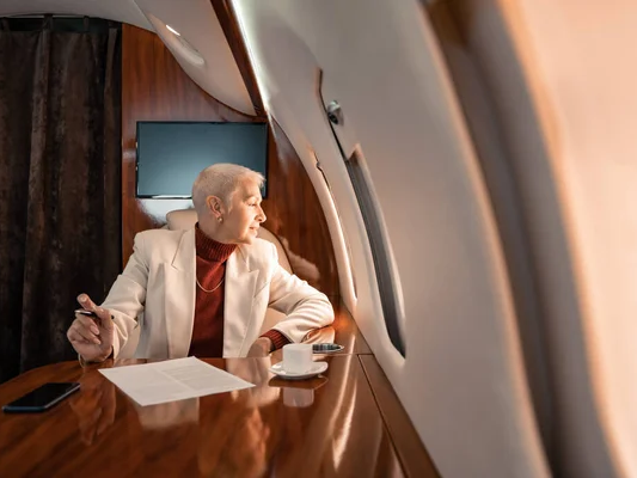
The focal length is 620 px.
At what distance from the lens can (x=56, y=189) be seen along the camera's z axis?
4.07m

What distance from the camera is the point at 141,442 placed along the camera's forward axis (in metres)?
1.14

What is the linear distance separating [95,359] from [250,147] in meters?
2.08

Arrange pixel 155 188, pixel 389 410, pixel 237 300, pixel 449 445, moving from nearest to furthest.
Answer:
pixel 449 445 → pixel 389 410 → pixel 237 300 → pixel 155 188

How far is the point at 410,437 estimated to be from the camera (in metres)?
1.09

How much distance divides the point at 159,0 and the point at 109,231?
6.44ft

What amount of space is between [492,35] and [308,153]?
99.4 inches

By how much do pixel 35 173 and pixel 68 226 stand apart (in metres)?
0.39

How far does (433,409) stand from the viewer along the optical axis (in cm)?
94

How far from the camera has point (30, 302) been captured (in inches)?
157

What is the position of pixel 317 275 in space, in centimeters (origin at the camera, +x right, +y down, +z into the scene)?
(-1, 21, 365)

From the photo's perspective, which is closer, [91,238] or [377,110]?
[377,110]

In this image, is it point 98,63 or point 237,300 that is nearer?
point 237,300

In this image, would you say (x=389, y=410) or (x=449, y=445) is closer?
(x=449, y=445)

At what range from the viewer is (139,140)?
144 inches

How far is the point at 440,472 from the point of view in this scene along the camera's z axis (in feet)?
2.98

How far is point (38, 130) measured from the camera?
13.0ft

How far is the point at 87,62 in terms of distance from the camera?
4.08 meters

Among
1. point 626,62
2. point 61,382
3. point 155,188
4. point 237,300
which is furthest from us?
point 155,188

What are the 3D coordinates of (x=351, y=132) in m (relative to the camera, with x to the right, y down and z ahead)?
(0.07, -0.22, 1.25)

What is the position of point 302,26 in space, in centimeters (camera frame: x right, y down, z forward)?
(-3, -41, 120)

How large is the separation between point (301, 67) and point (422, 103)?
1007 mm

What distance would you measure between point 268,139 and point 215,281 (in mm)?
1455
